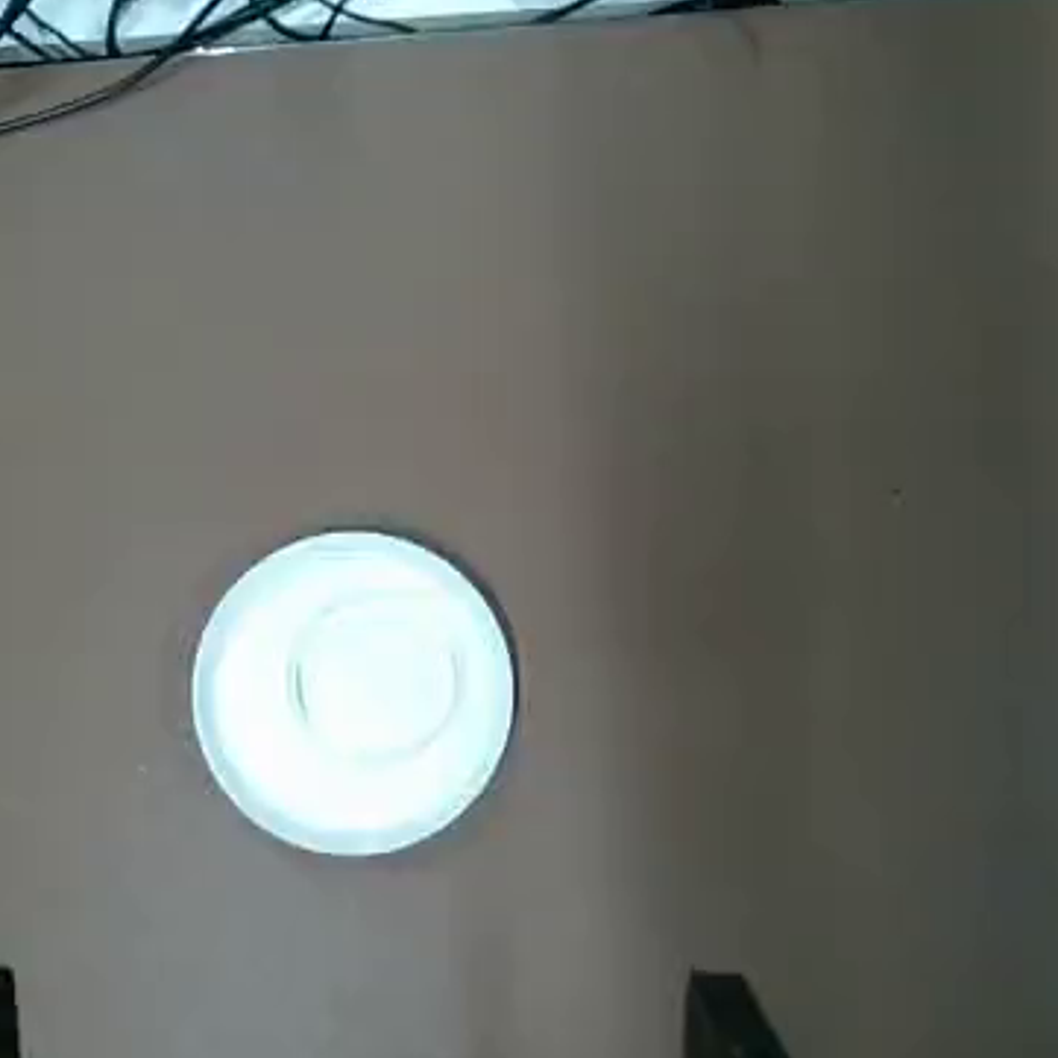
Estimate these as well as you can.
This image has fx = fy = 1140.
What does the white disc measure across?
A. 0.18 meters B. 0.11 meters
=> A
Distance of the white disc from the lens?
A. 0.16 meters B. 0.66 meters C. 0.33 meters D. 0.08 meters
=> B
